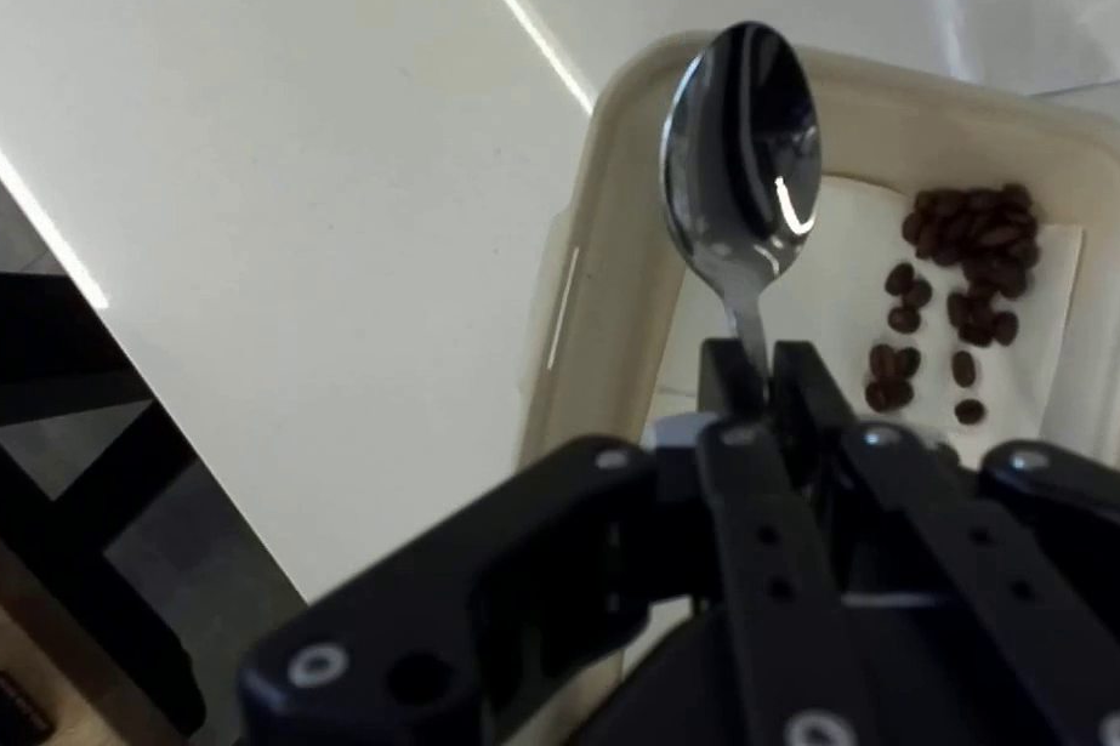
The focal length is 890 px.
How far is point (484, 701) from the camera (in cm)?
9.2
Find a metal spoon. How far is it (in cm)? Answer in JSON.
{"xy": [742, 146], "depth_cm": 17.8}
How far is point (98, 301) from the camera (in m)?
0.29
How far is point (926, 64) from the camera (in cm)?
27.8
